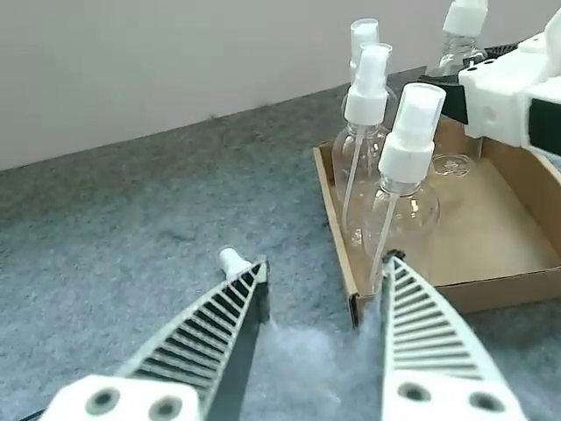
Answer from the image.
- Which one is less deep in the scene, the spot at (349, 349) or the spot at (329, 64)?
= spot at (349, 349)
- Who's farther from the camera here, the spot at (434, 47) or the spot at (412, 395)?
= spot at (434, 47)
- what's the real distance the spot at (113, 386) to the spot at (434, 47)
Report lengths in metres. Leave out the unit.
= 0.493
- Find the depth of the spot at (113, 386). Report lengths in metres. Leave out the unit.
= 0.076
